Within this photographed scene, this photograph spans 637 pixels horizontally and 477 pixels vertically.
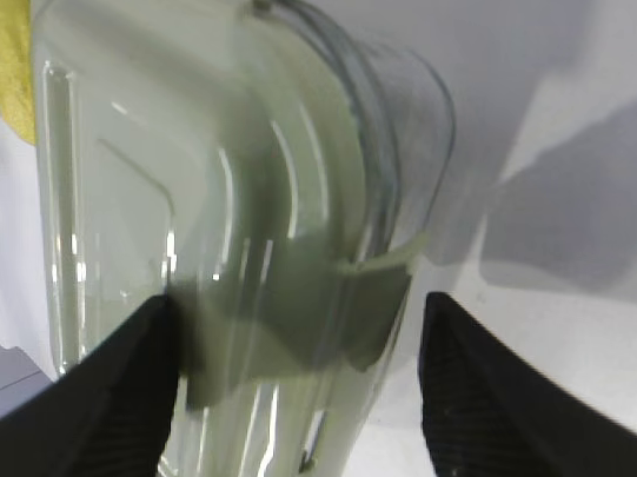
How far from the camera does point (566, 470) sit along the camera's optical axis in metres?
0.07

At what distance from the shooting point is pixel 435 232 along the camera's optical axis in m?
0.15

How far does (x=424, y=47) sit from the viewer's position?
134 mm

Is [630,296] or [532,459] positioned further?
[630,296]

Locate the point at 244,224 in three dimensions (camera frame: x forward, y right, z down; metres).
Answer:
(0.092, -0.012, -0.002)

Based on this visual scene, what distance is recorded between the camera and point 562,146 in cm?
12.1

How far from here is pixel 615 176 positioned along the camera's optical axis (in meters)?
0.12

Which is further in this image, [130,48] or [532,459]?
[130,48]

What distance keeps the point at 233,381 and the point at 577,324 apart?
7.8 cm

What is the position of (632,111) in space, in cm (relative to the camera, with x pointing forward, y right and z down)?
(11.0, 5.9, -2.4)

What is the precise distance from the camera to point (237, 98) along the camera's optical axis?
90mm

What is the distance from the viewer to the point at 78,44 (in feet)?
0.36

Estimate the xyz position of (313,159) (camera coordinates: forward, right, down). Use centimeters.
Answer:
(8.9, -0.1, -1.2)

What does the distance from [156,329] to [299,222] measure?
32mm

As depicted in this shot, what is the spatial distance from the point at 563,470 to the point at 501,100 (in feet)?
0.27

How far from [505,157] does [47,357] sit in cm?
38.5

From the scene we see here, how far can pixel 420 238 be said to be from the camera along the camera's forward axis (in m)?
0.15

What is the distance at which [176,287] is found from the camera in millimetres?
111

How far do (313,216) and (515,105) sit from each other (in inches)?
2.32
